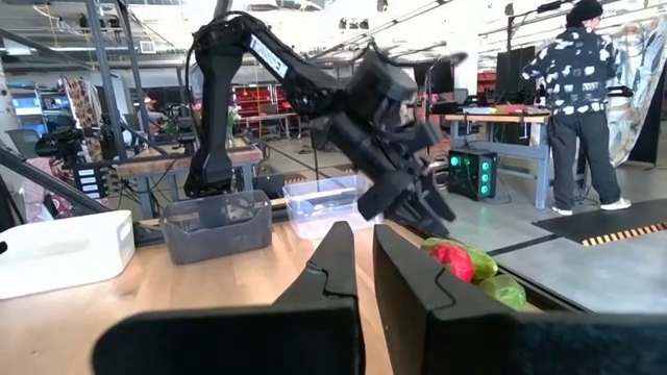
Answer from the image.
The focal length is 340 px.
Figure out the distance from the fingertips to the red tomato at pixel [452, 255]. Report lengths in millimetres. about 361 mm
